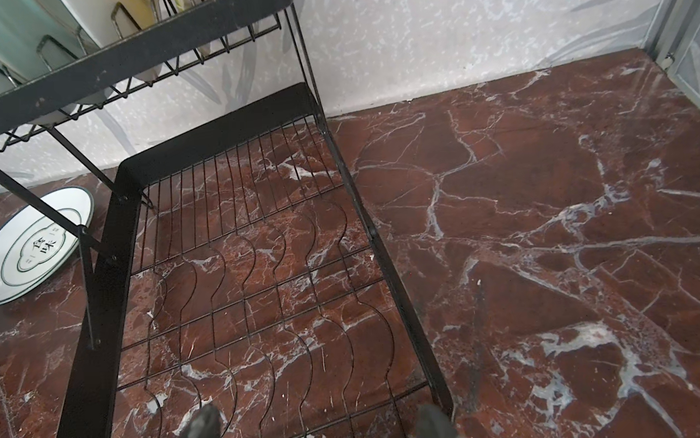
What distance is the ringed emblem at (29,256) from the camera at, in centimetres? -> The depth is 47.1 cm.
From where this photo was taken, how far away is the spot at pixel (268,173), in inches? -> 18.6 in or so.
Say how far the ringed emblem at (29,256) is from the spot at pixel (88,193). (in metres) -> 0.121 m or so.
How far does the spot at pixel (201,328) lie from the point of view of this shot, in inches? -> 13.9 in, roughly.
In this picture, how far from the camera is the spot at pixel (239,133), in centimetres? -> Close to 48.3 cm.
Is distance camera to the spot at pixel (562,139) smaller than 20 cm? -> No.
